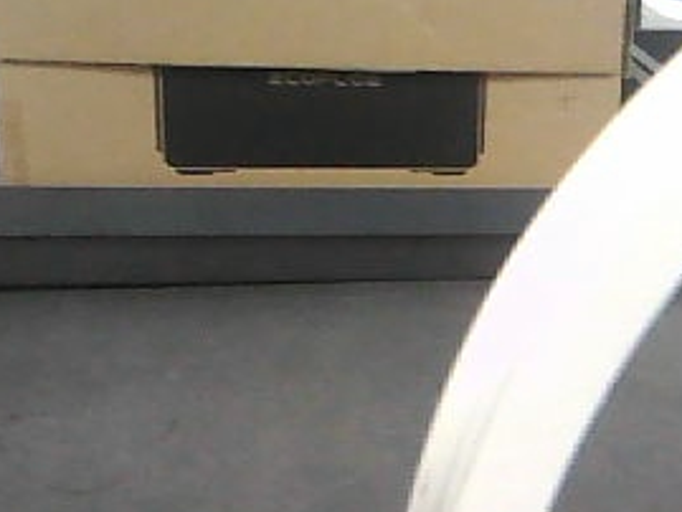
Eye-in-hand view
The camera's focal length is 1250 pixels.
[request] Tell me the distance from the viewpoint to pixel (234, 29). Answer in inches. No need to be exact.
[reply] 35 in
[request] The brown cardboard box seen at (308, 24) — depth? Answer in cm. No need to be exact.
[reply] 89 cm
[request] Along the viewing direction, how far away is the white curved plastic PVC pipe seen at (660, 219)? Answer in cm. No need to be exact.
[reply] 9 cm
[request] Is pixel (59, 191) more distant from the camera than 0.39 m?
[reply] yep
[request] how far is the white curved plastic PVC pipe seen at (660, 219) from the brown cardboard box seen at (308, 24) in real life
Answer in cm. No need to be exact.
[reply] 82 cm
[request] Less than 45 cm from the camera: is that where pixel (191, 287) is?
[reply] nope
